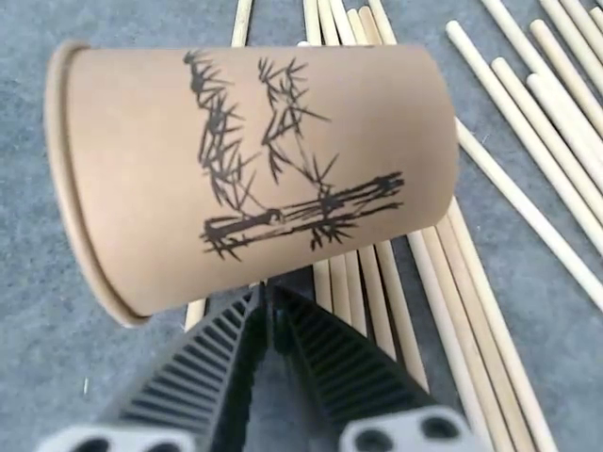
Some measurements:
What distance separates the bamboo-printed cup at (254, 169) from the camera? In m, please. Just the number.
0.076
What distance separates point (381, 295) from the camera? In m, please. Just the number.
0.153
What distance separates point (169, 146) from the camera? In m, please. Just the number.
0.077
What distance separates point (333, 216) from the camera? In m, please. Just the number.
0.084
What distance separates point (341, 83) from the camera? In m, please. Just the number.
0.081
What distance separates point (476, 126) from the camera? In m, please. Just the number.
0.174
